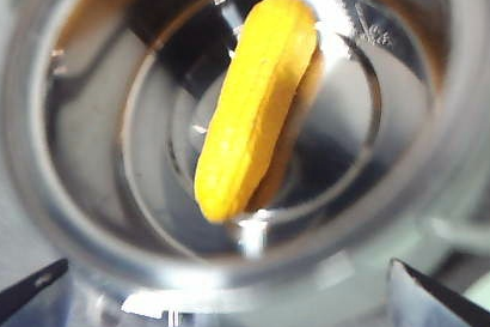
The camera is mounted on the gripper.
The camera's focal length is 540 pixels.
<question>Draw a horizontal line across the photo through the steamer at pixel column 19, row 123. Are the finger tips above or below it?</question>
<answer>Below.</answer>
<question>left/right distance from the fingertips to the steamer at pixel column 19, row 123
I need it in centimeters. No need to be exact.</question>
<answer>10 centimeters left.</answer>
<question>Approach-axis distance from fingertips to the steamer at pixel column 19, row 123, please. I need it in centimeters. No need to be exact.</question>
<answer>14 centimeters.</answer>
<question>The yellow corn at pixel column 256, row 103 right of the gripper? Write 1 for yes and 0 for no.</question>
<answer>1</answer>
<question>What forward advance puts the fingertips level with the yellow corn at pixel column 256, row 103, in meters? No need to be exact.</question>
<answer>0.17 meters.</answer>
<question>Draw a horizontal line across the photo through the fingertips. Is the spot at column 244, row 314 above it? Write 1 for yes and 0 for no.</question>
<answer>0.</answer>
